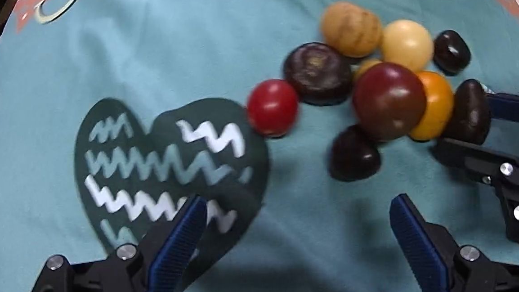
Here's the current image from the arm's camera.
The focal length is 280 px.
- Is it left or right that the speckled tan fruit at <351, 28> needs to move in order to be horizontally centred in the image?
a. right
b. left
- b
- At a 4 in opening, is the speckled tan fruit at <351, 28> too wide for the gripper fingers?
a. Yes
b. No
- b
